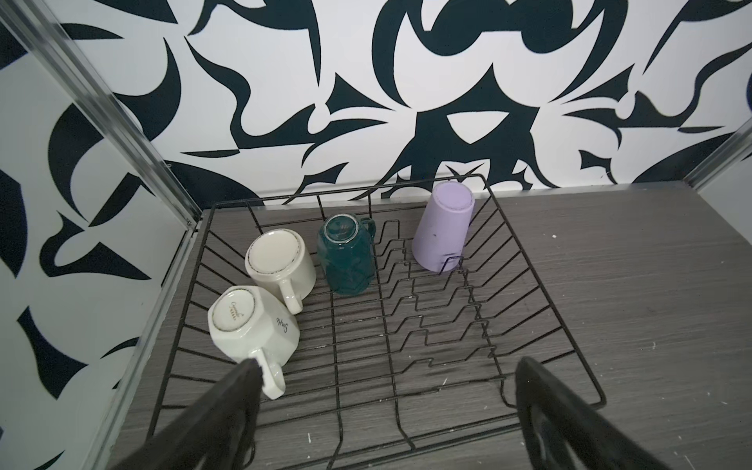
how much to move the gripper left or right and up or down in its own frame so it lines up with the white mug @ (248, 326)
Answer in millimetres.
left 140 mm, down 122 mm

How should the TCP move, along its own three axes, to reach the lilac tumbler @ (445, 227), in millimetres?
right 92 mm, down 88 mm, forward 282 mm

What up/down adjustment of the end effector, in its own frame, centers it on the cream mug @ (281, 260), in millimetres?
down 110 mm

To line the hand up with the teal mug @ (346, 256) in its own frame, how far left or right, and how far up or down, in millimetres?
left 48 mm, down 102 mm

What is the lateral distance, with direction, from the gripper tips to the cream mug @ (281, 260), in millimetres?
left 138 mm

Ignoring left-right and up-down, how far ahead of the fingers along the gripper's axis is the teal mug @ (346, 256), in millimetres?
around 231 mm

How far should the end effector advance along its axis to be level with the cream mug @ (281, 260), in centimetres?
around 23.3 cm

